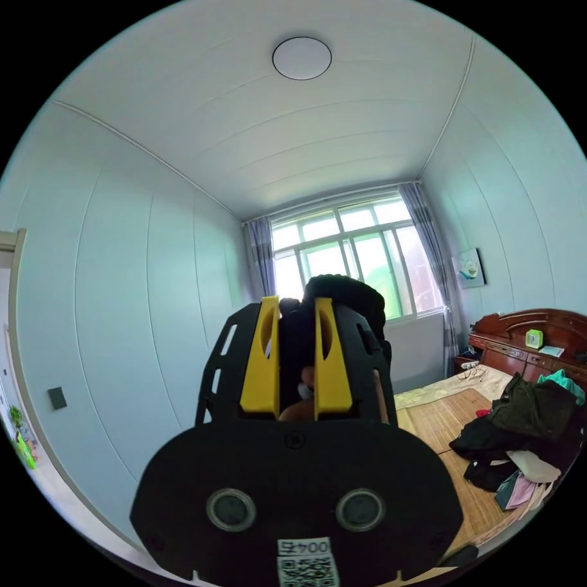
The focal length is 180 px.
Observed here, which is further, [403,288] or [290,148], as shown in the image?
[403,288]

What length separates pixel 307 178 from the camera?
3.413m

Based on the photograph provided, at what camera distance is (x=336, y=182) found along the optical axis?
3.649 m

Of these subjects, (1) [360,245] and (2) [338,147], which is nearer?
(2) [338,147]

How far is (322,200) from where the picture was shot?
4.077 meters

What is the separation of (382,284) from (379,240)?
1054mm

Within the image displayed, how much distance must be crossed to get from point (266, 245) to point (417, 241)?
3603 mm

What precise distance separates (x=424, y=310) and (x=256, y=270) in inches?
155.87

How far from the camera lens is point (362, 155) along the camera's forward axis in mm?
2891

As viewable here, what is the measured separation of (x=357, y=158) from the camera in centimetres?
295.1

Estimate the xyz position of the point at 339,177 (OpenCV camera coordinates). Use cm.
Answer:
(100.3, -258.7, 349.4)

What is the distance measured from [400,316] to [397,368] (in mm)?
1125

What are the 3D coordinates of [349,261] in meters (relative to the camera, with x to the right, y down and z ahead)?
(1.253, -0.733, 3.913)

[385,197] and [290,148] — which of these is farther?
[385,197]

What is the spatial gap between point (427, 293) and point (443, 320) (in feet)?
2.369

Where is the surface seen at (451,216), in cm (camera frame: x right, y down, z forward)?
(340.6, -173.8, 280.9)

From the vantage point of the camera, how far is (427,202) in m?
3.477

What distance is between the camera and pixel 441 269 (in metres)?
3.277

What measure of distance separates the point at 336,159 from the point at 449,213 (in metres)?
2.701

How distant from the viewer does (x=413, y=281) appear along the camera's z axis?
3.534 metres

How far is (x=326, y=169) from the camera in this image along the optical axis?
10.540ft
